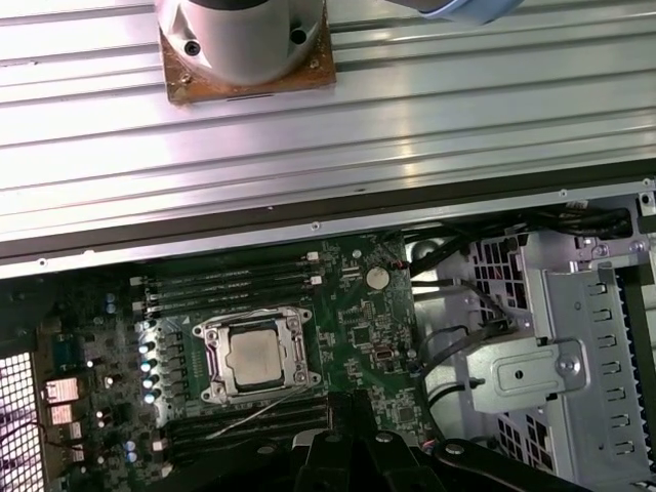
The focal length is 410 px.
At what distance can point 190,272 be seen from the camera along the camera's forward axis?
350 millimetres

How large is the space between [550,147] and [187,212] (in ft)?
1.193

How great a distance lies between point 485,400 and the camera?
28.1cm

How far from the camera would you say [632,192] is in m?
0.225

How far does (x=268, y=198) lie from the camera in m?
0.386

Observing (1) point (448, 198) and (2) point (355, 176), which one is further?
(2) point (355, 176)

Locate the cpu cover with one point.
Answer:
(293,359)

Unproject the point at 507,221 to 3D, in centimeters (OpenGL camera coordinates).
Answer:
(14.6, 2.3, -32.4)

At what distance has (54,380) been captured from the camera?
0.310 m

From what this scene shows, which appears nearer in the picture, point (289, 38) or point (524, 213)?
point (524, 213)

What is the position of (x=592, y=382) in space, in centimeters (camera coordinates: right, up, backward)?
(19.1, -9.5, -28.8)

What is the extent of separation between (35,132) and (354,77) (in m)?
0.304

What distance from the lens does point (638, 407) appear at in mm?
288

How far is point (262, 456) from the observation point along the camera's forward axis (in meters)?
0.102

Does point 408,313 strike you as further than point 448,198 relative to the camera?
Yes

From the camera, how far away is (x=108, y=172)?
37.6 centimetres

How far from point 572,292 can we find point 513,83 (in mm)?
232

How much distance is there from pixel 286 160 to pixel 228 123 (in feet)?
0.215

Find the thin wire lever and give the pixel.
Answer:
(258, 412)
